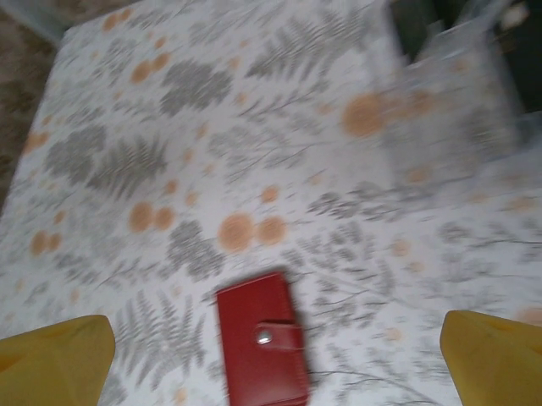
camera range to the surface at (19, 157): 668 mm
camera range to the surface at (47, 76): 707 mm
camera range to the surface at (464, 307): 236 mm
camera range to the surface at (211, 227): 360 mm
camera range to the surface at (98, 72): 564 mm
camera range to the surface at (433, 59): 265 mm
